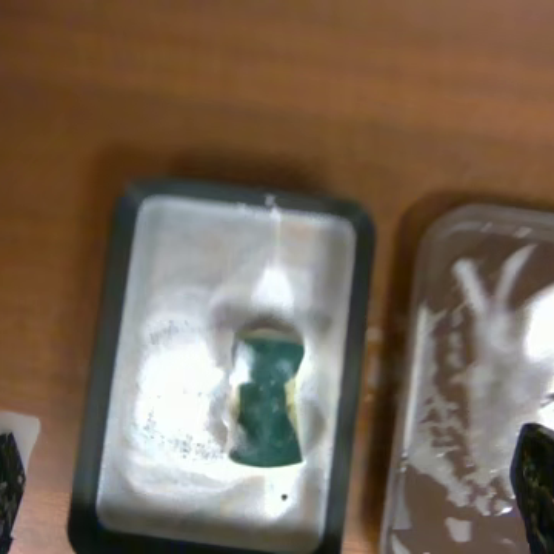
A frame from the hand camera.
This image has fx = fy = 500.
How far is the small black tray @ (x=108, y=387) from me, looking through this camera?
[A] 62.0 cm [B] 102.7 cm [C] 37.4 cm
[C] 37.4 cm
Along the approach vector, what's the offset from the TCP to the green sponge?
[A] 43.7 cm [B] 20.3 cm
[B] 20.3 cm
Tell me whether the small black tray sits left of the fingers.
[A] No [B] Yes
[B] Yes
